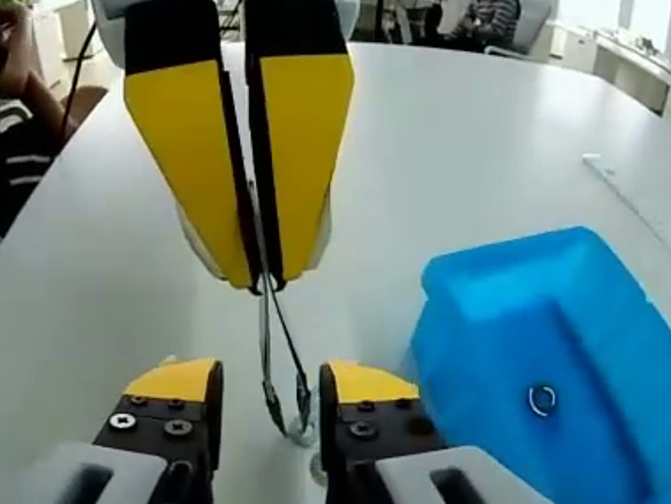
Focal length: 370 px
The range from the camera to the point at x=387, y=280 is 215 millimeters.
Measured from the camera, the closer of the point at x=64, y=236 and the point at x=468, y=39 is the point at x=64, y=236.
Of the point at x=27, y=165 and the point at x=203, y=195, the shallower in depth is the point at x=203, y=195.
From where the picture was taken, the point at x=571, y=319 is about 192 millimeters away.
The vector from the point at x=53, y=467 to the point at x=64, y=236 has a length of 216 millimeters.
Seen from the camera, the point at x=53, y=467 lies at a depth of 43 millimeters.
The distance separating the point at x=387, y=280 and the point at x=468, y=39 is roughly 2143 millimeters.
Taking depth into account, the point at x=203, y=195 and the point at x=571, y=319 are 218 millimeters apart.
